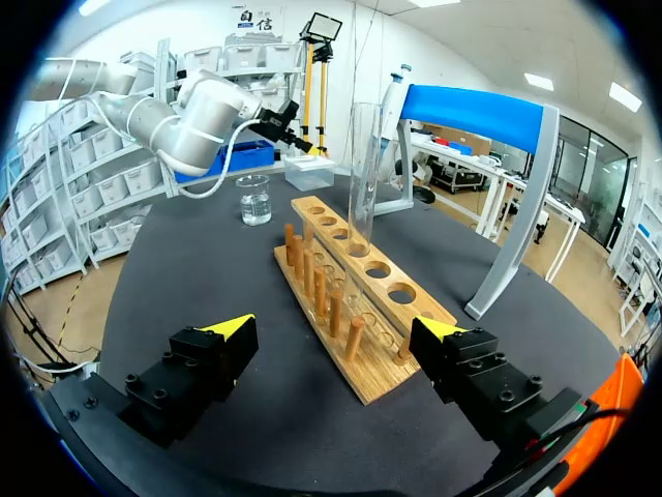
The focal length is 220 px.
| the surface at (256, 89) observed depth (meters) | 1.265 |
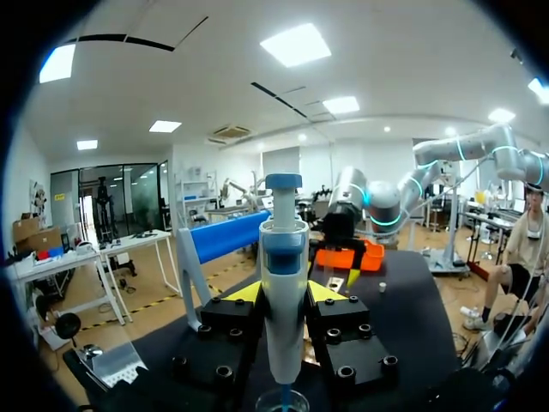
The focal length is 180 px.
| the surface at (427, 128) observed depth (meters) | 3.054 |
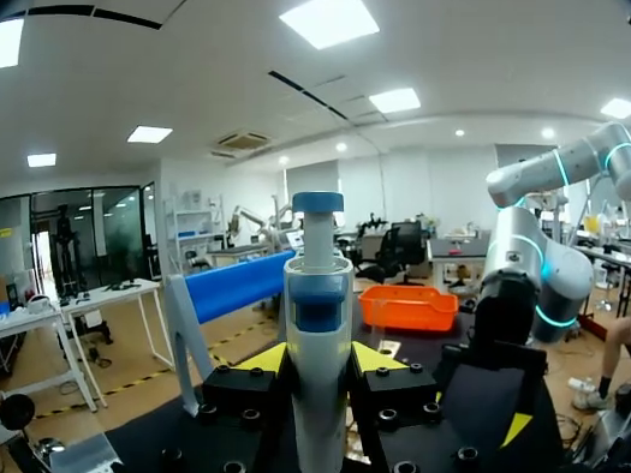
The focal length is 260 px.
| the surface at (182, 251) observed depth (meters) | 4.282 |
